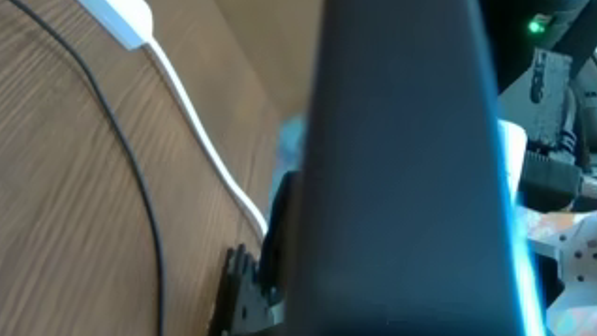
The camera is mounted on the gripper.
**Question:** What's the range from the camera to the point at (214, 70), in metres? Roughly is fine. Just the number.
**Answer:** 0.84

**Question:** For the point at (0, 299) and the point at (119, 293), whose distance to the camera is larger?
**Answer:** point at (119, 293)

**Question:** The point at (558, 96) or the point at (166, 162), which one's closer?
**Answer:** point at (558, 96)

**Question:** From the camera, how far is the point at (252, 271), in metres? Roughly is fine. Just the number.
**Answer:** 0.67

